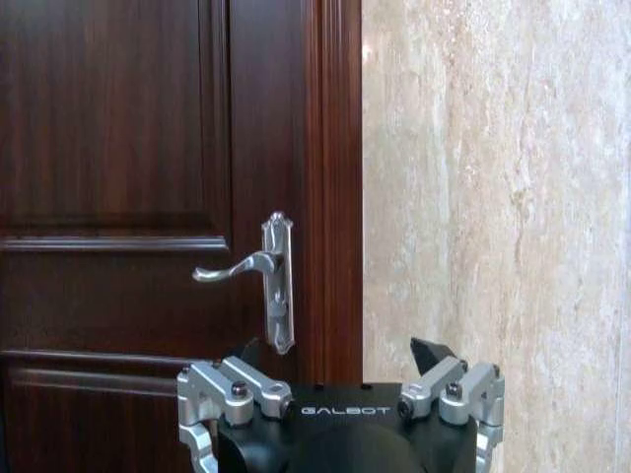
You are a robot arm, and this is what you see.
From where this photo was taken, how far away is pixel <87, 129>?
about 488mm
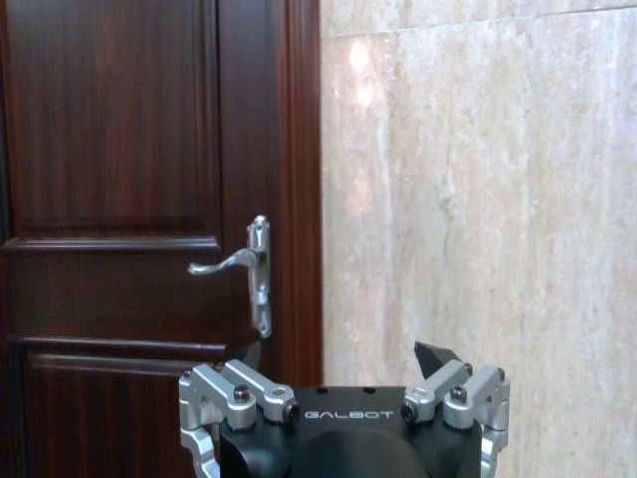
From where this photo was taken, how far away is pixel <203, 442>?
about 148mm
